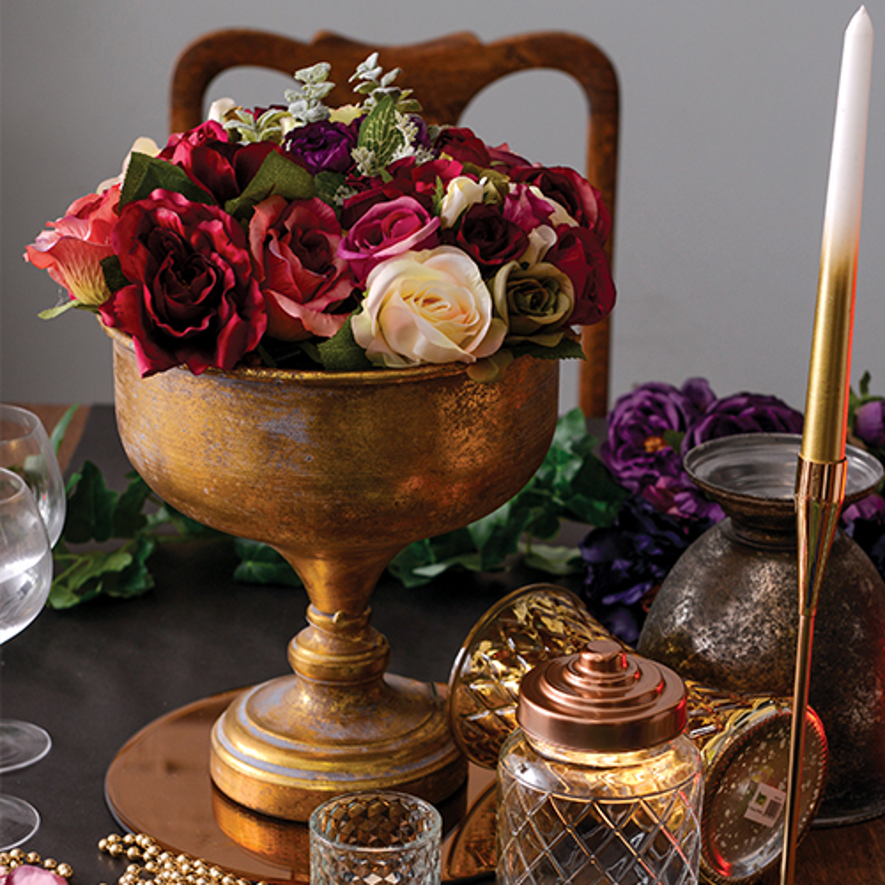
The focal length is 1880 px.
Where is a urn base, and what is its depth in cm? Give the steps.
Location: (333, 744)
Edge pixels: (211, 751), (450, 737)
Size in the image = √((450 - 211)² + (751 - 737)²) = 239 px
Actual size ≈ 14.0 cm
Distance from the camera = focal length · actual size / size in the image = 1880 · 14.0 / 239 = 110.1 cm
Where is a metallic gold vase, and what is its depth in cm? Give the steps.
Location: (335, 542)
Edge pixels: (328, 797), (335, 376)
Size in the image = √((335 - 328)² + (797 - 376)²) = 421 px
Actual size ≈ 22.6 cm
Distance from the camera = focal length · actual size / size in the image = 1880 · 22.6 / 421 = 100.9 cm
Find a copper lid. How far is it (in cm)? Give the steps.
Location: (602, 701)
Edge pixels: (519, 700), (685, 701)
Size in the image = √((685 - 519)² + (701 - 700)²) = 166 px
Actual size ≈ 8.0 cm
Distance from the camera = focal length · actual size / size in the image = 1880 · 8.0 / 166 = 90.6 cm
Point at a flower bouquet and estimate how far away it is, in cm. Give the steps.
Location: (333, 241)
Edge pixels: (36, 241), (604, 241)
Size in the image = 604 - 36 = 568 px
Actual size ≈ 29.0 cm
Distance from the camera = focal length · actual size / size in the image = 1880 · 29.0 / 568 = 96.0 cm
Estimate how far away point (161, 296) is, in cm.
93.7
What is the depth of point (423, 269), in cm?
93.8
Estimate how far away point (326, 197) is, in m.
0.985
